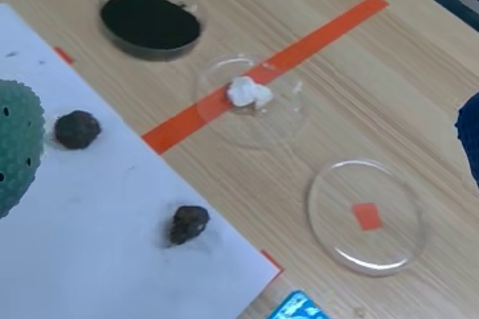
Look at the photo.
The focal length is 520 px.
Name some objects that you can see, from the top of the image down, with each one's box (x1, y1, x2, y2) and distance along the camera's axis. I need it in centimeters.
1. clear petri dish: [197, 54, 306, 148], 41.2 cm
2. white chunk: [226, 77, 274, 109], 40.4 cm
3. dark rock: [54, 110, 102, 150], 33.5 cm
4. clear petri dish: [307, 159, 427, 277], 37.6 cm
5. dark rock: [169, 205, 209, 245], 31.4 cm

